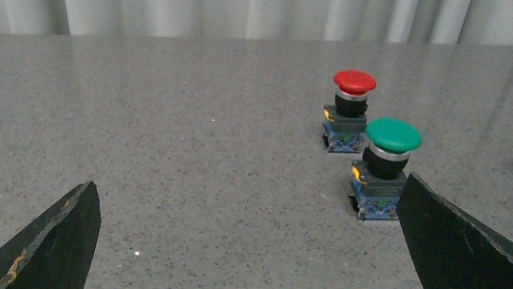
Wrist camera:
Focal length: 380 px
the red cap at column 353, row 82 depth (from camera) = 35.0 centimeters
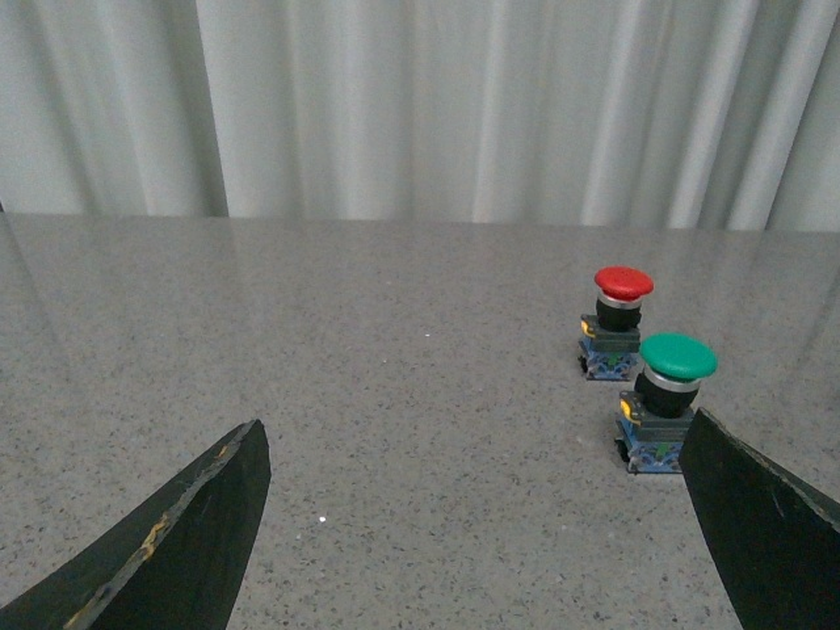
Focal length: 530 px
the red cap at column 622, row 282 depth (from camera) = 34.9 centimeters
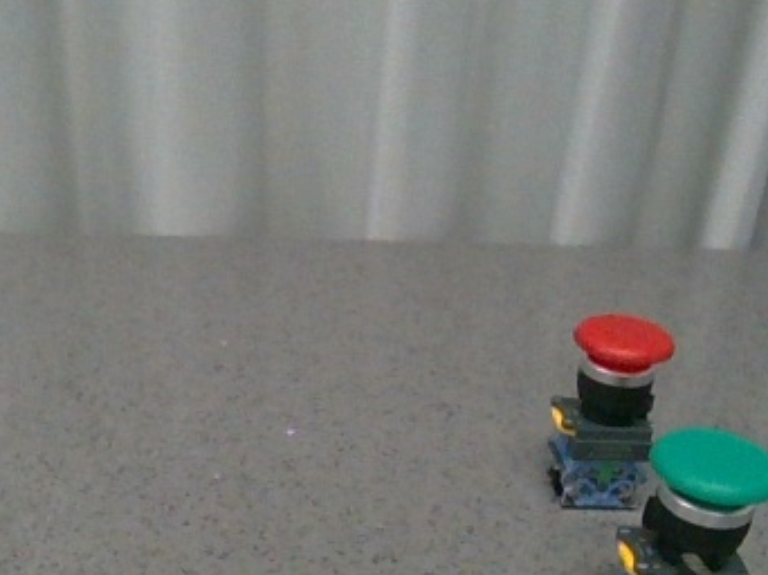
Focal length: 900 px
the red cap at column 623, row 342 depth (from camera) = 35.0 centimeters
